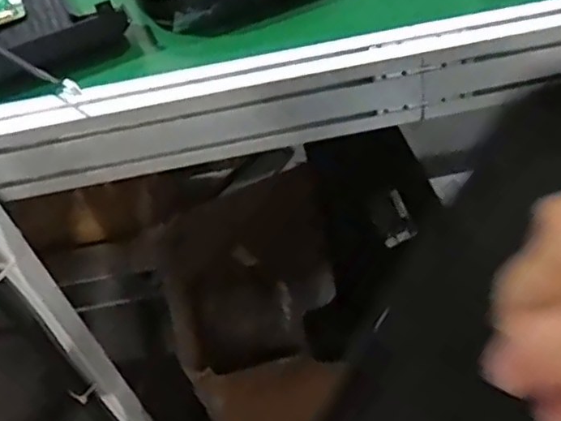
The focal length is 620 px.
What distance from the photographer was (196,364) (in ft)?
2.84

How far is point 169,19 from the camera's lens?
57.9 centimetres

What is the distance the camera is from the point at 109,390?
0.81 metres

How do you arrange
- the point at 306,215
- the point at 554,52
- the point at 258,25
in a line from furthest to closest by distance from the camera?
the point at 306,215 → the point at 258,25 → the point at 554,52

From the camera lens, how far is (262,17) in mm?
593

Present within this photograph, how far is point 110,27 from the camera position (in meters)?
0.56

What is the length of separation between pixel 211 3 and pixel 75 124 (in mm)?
163

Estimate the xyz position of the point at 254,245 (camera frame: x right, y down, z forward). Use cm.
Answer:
(-4.5, 5.6, 108.9)

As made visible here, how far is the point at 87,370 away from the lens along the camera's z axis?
2.488 ft

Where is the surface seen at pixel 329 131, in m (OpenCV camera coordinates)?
(0.046, -0.076, 0.581)

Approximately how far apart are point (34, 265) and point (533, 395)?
22.60 inches

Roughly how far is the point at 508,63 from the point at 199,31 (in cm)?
29.0

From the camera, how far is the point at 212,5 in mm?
560

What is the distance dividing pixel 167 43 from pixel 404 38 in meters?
0.23

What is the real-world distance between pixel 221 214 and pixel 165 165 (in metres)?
0.48

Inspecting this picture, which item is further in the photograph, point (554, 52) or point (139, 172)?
point (139, 172)

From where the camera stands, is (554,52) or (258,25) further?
(258,25)

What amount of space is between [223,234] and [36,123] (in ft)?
1.87

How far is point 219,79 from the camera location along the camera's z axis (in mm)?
543

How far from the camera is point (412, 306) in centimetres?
105.7

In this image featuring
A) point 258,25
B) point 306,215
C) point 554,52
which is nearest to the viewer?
point 554,52

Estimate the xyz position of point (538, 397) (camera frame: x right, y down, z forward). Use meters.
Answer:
(0.070, 0.050, 0.174)
